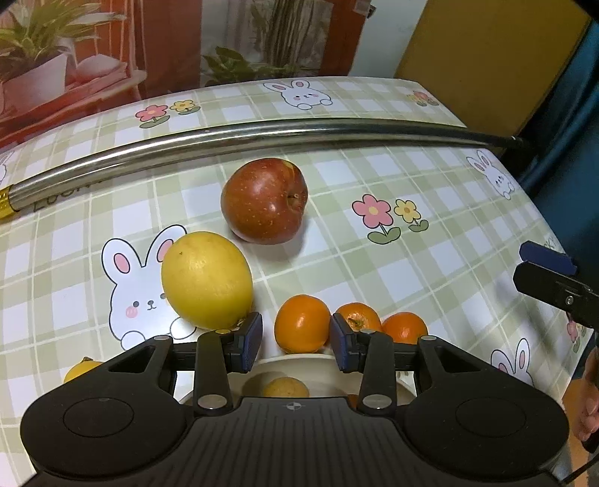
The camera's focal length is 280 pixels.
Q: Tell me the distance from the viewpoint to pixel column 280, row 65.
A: 52.9 cm
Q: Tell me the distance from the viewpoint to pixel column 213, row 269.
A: 14.1 cm
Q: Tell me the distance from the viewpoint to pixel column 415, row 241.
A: 24.5 cm
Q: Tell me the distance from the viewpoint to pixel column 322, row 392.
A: 15.4 cm
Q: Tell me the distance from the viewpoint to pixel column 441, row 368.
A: 6.7 cm
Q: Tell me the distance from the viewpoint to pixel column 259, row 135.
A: 24.5 cm
